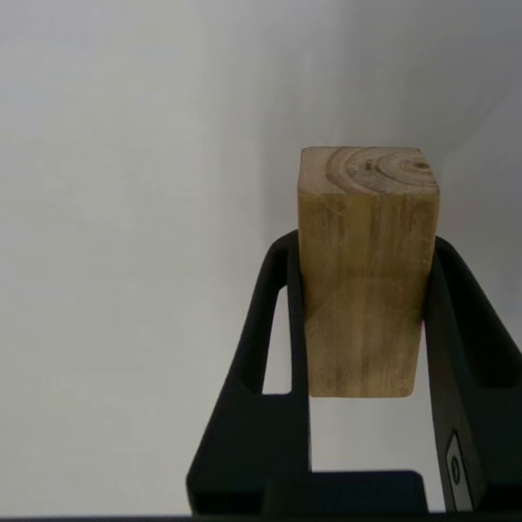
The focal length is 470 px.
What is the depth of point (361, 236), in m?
0.096
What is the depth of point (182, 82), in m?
0.133
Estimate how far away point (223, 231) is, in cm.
15.5
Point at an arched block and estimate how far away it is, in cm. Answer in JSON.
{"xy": [367, 275], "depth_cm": 10.1}
